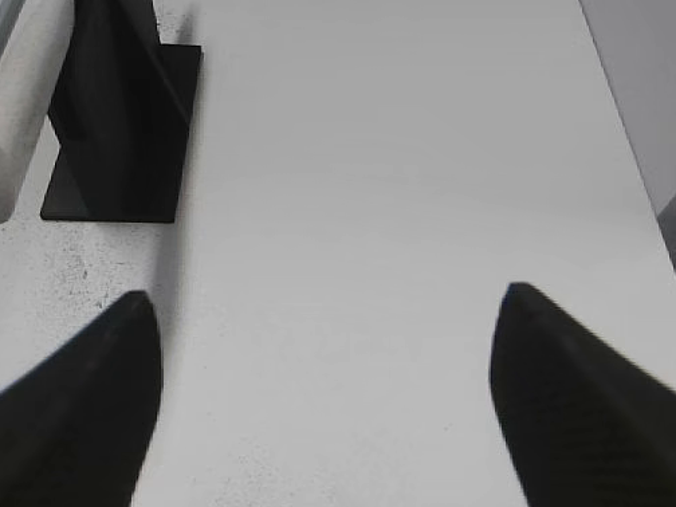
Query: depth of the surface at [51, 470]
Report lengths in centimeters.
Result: Around 7.8 cm.
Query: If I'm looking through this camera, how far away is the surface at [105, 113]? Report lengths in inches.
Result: Around 13.8 in.
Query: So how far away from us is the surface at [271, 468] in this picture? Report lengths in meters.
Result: Around 0.331 m.
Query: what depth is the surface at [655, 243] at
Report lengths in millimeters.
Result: Around 414 mm.
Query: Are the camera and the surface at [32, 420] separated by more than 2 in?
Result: Yes.
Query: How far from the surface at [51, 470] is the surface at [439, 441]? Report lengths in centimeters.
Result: Around 28.7 cm.
